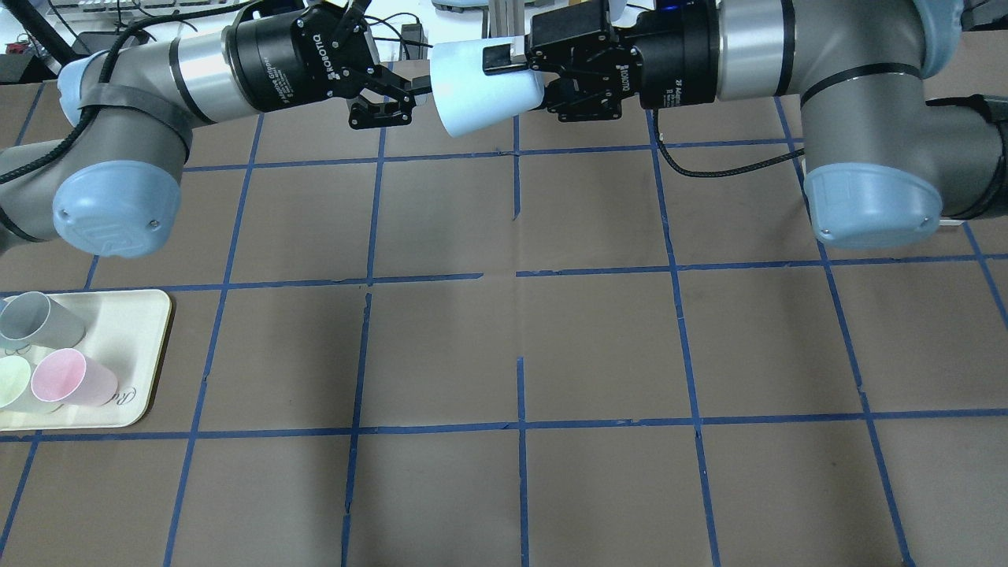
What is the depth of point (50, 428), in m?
0.820
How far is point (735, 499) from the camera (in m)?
0.733
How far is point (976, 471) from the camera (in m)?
0.734
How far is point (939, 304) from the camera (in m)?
0.831
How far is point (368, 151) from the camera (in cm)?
100.2
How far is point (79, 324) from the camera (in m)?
0.886
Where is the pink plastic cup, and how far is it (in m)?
(61, 375), 0.810 m
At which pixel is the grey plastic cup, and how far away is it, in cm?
(31, 316), 84.3 cm
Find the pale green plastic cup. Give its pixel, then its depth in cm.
(15, 372), 80.0 cm
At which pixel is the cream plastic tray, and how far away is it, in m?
(127, 327), 0.878 m
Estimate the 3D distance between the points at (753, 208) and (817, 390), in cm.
30.6
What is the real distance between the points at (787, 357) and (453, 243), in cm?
54.0
